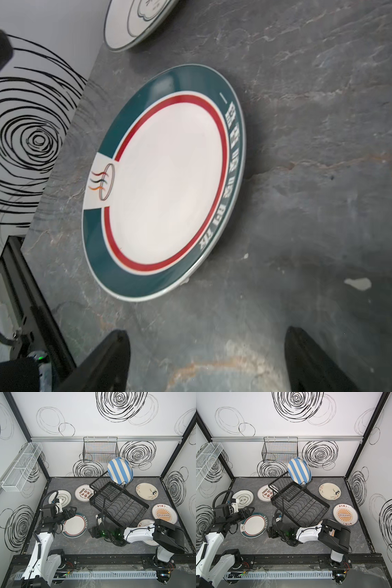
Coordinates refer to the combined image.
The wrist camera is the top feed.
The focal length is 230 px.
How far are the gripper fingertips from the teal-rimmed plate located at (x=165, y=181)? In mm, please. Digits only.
148

